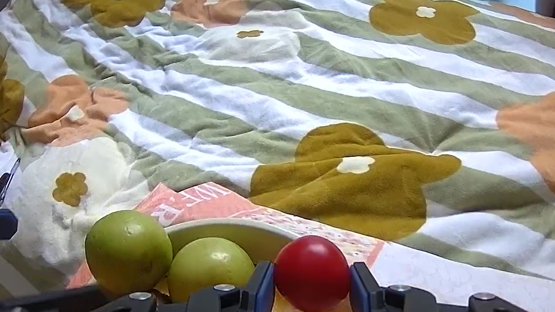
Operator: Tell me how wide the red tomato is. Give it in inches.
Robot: Side to side, the width of the red tomato is about 1.2 inches.
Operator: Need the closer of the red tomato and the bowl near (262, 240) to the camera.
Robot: Between the red tomato and the bowl near (262, 240), the lens is nearest to the red tomato.
